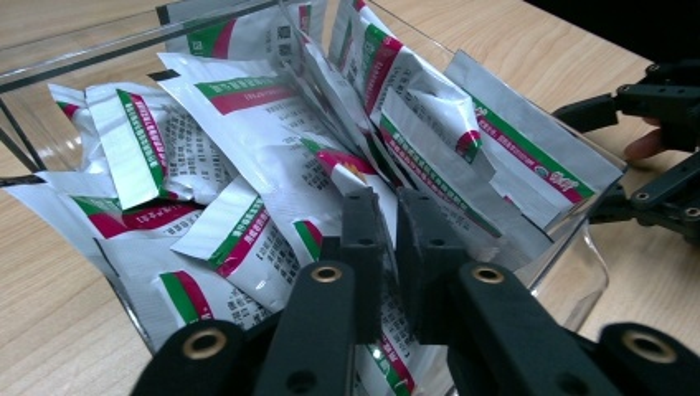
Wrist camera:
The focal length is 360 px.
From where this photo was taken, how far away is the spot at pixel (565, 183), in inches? Maybe 4.8 inches.
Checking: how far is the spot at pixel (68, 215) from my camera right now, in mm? Around 79 millimetres.
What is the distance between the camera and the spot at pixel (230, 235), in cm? It's roughly 9.5 centimetres from the lens.
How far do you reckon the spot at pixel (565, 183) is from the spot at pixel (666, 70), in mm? Just about 194 millimetres.
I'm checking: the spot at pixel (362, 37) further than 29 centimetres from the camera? Nope.
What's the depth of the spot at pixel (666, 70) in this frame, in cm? Maybe 23.6 centimetres.
